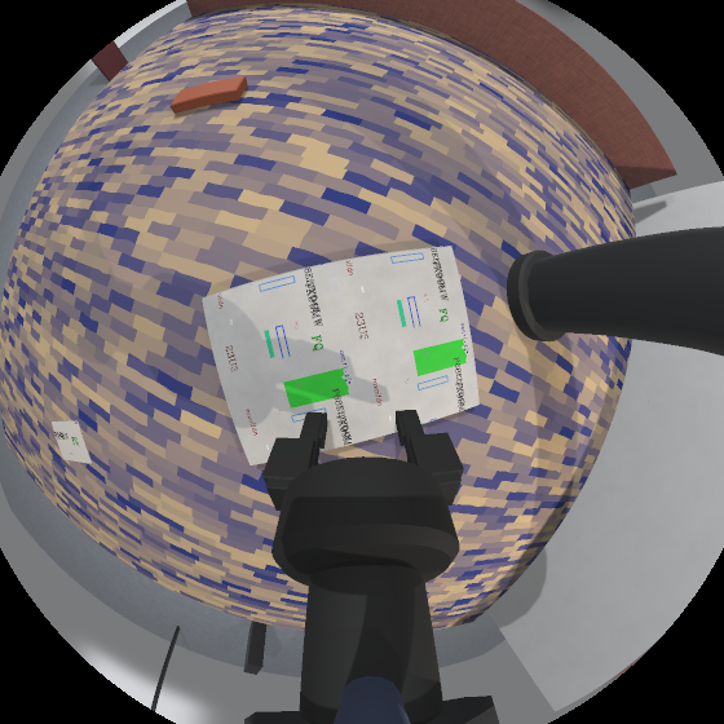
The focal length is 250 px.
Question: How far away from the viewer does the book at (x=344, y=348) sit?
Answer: 17.5 centimetres.

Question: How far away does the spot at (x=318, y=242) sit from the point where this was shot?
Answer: 17.4 centimetres.

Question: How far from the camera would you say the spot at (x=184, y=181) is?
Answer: 14.7 centimetres.

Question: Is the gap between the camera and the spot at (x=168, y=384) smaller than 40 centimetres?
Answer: Yes.

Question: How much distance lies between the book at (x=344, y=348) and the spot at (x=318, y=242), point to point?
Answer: 8.3 centimetres.

